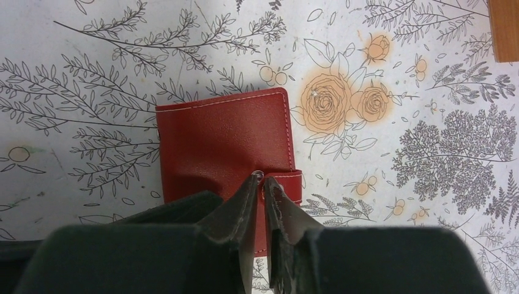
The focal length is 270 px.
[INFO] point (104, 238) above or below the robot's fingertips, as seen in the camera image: below
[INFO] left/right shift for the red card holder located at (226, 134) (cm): left 2
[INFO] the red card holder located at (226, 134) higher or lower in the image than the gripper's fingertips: higher
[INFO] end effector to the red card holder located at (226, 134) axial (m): 0.02
